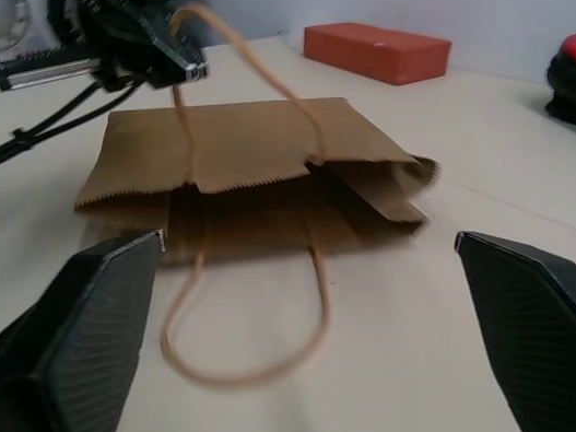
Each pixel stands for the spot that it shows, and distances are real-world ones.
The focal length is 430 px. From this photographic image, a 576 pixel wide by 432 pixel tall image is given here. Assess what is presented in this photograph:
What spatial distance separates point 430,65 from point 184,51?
21.65 inches

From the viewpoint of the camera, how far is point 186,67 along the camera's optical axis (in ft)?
0.55

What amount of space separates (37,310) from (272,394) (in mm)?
143

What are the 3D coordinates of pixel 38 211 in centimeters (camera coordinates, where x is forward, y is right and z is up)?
(30.6, -18.0, 0.3)

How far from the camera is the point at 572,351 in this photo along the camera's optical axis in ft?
0.21

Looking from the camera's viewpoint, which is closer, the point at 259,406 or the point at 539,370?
the point at 539,370

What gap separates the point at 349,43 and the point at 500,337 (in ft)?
2.12

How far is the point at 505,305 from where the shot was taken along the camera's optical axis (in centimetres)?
8.1

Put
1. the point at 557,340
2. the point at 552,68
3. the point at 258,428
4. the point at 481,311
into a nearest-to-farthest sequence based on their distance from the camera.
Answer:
the point at 557,340
the point at 481,311
the point at 258,428
the point at 552,68

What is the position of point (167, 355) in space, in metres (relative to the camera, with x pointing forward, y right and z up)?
(0.204, -0.057, -0.067)

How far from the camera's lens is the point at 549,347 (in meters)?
0.07

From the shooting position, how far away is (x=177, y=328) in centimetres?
21.8

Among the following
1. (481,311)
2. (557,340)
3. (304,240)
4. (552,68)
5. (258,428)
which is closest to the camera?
(557,340)

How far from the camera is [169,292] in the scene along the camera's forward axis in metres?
0.24

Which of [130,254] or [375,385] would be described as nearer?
[130,254]

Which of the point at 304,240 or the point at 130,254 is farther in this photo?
the point at 304,240

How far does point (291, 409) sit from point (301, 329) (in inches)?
1.75

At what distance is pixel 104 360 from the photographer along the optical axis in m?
0.07

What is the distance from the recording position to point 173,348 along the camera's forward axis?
0.21 meters

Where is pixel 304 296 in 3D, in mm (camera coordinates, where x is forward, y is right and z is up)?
(236, 9, -44)

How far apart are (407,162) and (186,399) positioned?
0.583 feet

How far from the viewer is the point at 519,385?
0.248ft
